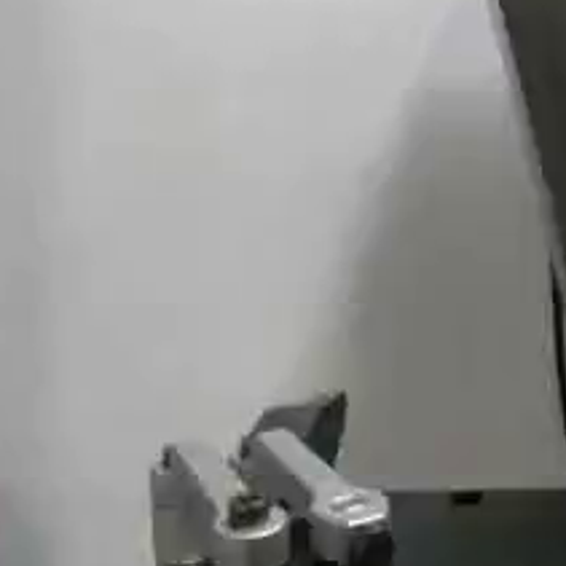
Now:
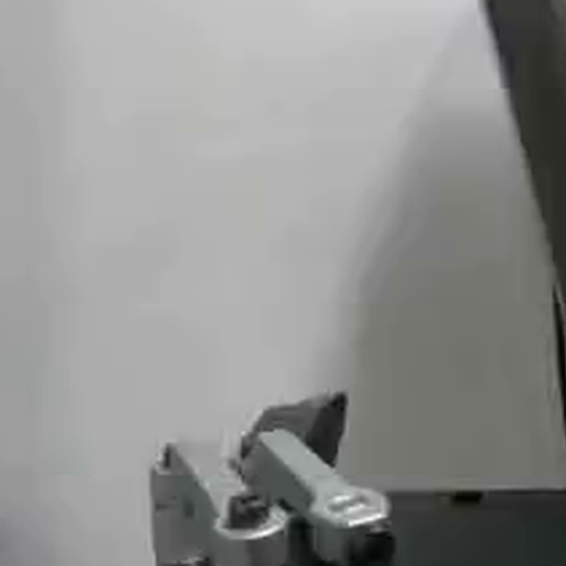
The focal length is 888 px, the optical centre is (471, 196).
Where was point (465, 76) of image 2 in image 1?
[466, 49]
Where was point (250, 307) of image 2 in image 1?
[246, 279]
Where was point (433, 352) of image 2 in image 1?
[429, 327]
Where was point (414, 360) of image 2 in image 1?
[410, 335]
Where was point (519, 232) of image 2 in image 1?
[518, 207]
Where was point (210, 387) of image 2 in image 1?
[205, 359]
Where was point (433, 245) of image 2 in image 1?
[431, 219]
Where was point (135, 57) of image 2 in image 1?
[131, 25]
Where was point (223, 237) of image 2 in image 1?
[219, 208]
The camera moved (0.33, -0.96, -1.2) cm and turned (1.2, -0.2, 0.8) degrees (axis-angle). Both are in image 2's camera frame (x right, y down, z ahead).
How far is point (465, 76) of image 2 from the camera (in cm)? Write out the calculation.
In image 1: (466, 49)
Lens distortion: small
Without the rotation = (466, 49) rotated by (-1.2, 0.2, -0.8) degrees = (467, 68)
Shift in y = 68 - 76 = -8 px, too small to triangulate
Depth by eye ≈ 115.3 cm
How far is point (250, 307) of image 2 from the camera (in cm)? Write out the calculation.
In image 1: (246, 279)
Lens distortion: small
Without the rotation = (246, 279) rotated by (-1.2, 0.2, -0.8) degrees = (250, 301)
Shift in y = 301 - 307 = -6 px, too small to triangulate
Depth by eye ≈ 115.8 cm
